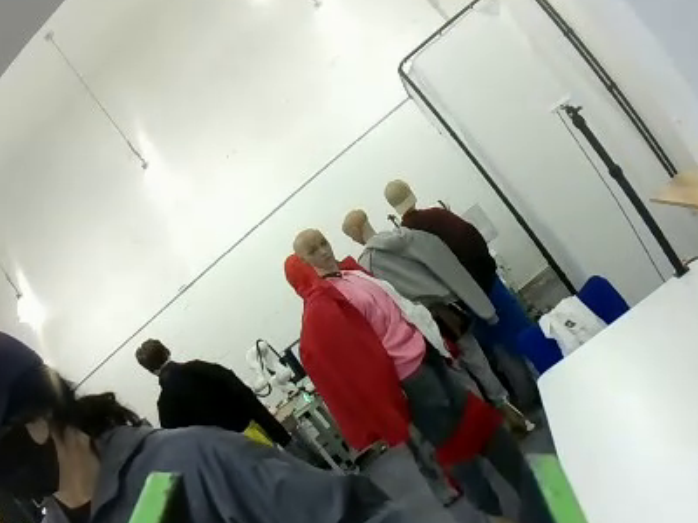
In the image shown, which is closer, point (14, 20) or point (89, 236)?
point (14, 20)

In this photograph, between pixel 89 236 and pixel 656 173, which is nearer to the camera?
pixel 656 173

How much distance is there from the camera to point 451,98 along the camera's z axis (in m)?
3.523

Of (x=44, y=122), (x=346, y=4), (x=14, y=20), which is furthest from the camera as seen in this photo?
(x=44, y=122)

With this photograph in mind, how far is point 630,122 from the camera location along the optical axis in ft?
10.909

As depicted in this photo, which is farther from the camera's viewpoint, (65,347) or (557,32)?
(65,347)

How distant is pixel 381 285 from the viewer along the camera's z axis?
258.3 cm

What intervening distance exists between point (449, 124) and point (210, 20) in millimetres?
2626

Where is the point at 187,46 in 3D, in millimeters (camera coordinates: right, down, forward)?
(-1372, -1867, 5080)

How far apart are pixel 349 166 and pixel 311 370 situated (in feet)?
9.989

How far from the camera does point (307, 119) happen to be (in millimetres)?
5107

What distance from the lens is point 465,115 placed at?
351.2 cm

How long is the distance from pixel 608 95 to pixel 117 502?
11.059ft

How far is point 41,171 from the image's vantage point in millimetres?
5411

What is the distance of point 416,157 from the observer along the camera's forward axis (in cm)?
517.7

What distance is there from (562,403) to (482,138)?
2.336 metres

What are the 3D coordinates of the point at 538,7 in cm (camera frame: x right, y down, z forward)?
(109.6, -147.3, 333.0)

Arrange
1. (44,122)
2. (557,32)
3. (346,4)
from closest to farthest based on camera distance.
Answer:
(557,32) → (346,4) → (44,122)

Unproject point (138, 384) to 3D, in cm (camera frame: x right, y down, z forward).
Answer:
(-194.5, 112.8, 551.6)

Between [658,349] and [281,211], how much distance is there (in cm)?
425.7

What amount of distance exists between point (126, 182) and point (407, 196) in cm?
299.5

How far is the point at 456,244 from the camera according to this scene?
3304 mm

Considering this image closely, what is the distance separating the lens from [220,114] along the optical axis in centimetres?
516.3
